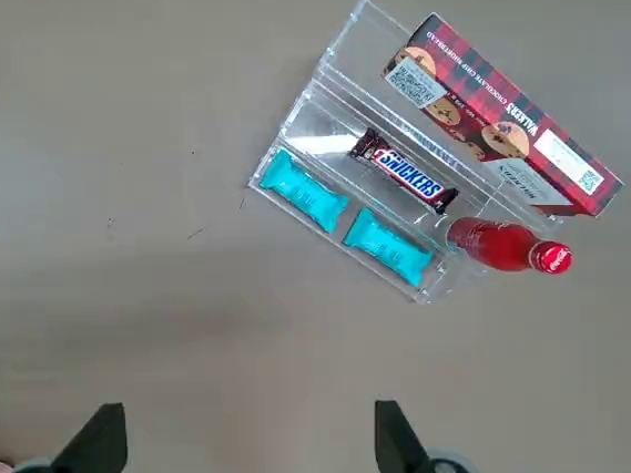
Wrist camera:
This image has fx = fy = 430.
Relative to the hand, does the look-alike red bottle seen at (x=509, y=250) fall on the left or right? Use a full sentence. Horizontally, the look-alike red bottle seen at (x=509, y=250) is offset from the gripper to the right.
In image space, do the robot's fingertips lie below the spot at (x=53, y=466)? No.
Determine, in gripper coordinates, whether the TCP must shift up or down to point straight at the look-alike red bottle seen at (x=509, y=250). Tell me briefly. It's up.
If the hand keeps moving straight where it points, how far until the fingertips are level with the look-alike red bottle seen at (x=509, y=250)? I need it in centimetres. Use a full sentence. The remaining forward travel before the fingers are even with the look-alike red bottle seen at (x=509, y=250) is 27.0 cm.
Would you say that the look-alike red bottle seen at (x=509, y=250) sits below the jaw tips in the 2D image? No.
